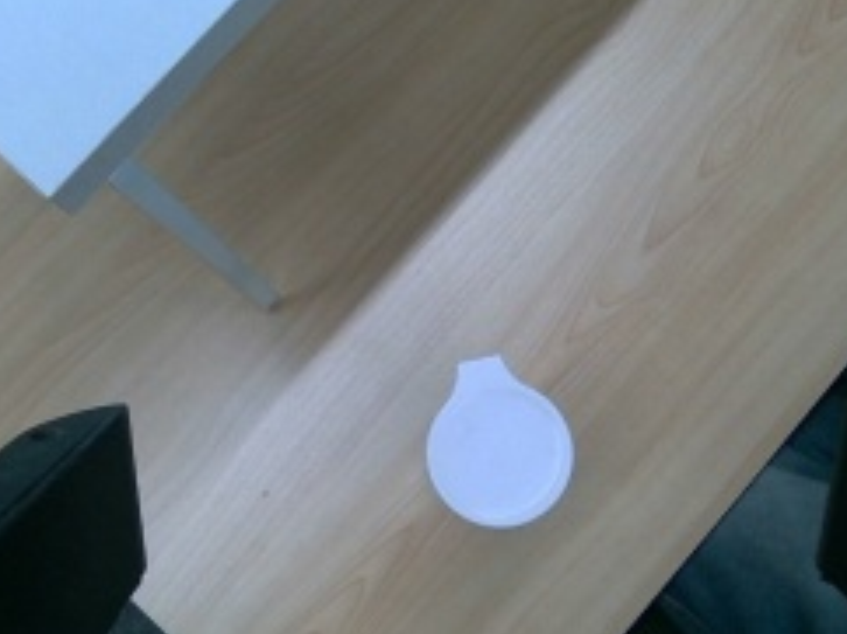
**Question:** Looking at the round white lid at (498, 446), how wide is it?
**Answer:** About 6 cm across.

